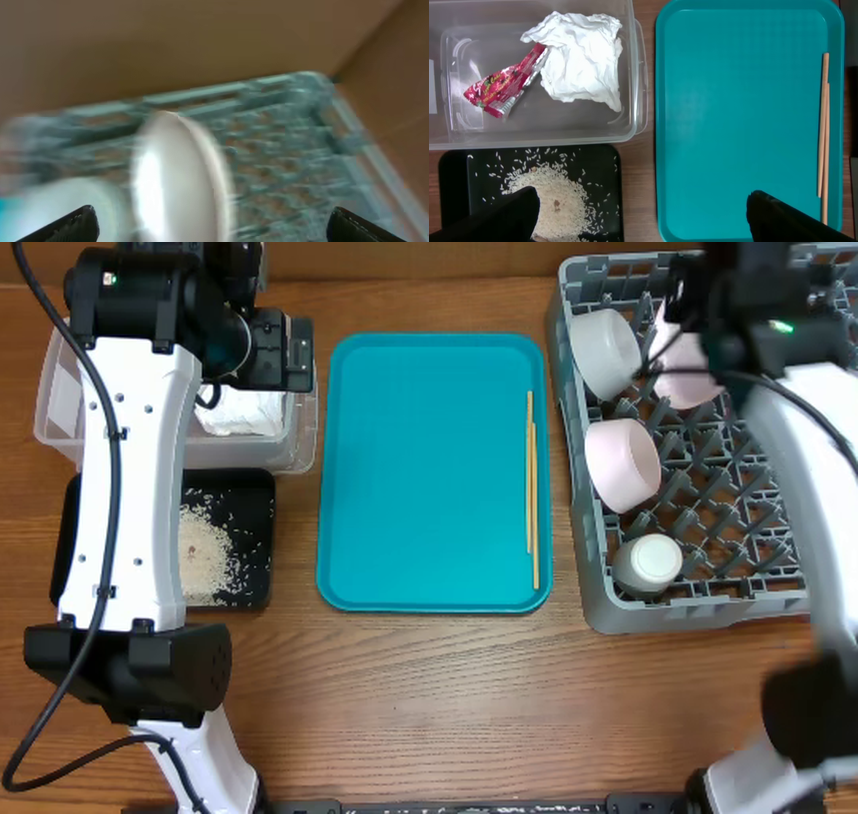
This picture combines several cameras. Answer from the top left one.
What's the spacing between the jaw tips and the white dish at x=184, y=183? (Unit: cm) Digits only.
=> 20.0
